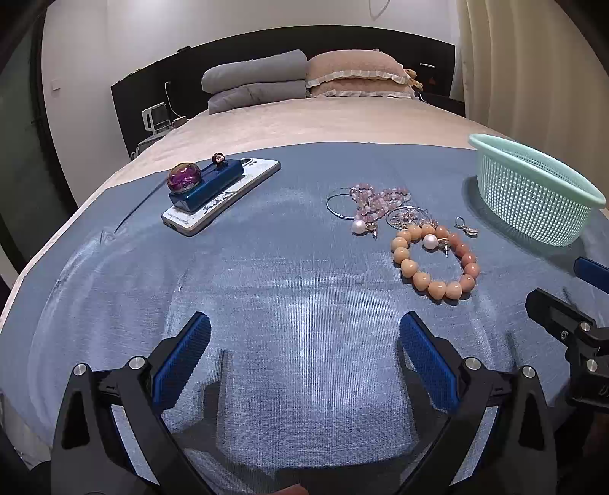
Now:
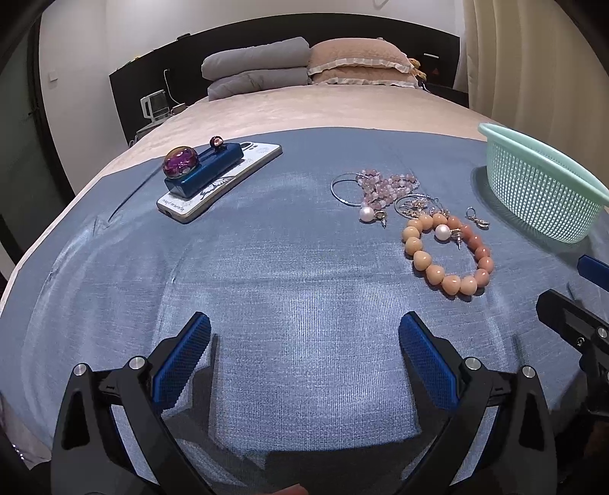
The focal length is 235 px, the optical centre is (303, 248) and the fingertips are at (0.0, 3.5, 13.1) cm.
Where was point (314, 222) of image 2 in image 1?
[310, 235]
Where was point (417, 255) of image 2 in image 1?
[405, 263]
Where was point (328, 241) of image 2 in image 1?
[323, 252]
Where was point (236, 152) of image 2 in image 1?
[236, 168]
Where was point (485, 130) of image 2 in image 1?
[474, 141]
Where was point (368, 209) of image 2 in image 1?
[360, 222]
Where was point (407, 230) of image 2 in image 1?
[396, 241]
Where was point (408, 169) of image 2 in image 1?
[400, 182]
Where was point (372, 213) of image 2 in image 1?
[363, 225]
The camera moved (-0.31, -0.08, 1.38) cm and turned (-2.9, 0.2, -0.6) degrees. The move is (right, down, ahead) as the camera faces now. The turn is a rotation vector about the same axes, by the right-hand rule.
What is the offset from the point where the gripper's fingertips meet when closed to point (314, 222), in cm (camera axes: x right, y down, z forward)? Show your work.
Match in image 1: (310, 235)
Lens distortion: small
Corrected for the turn = (310, 235) rotated by (2.9, -0.2, 0.6) degrees = (309, 223)
Disparity in x = 309 - 314 = -5 px, too small to triangulate
Depth by eye ≈ 18.1 cm
Right of the camera = (x - centre x) · depth / focal length = (314 - 303) · 18.1 / 235 = 0.8 cm
Down from the camera = (y - centre y) · depth / focal length = (222 - 248) · 18.1 / 235 = -2.0 cm
Offset = (right, down, depth) - fingertips = (0.8, -2.0, 18.1) - (0.0, 3.5, 13.1) = (0.8, -5.5, 5.0) cm
If I closed now, would that point be between the fingertips? no
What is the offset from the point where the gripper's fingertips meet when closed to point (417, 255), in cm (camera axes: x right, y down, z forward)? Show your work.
Match in image 1: (405, 263)
Lens distortion: too large to triangulate
Depth by eye ≈ 13.0 cm
Right of the camera ≈ 6.9 cm
Down from the camera ≈ 0.5 cm
Offset = (right, down, depth) - fingertips = (6.9, 0.5, 13.0) - (0.0, 3.5, 13.1) = (6.9, -3.0, -0.1) cm
If I closed now, would that point be between the fingertips? no
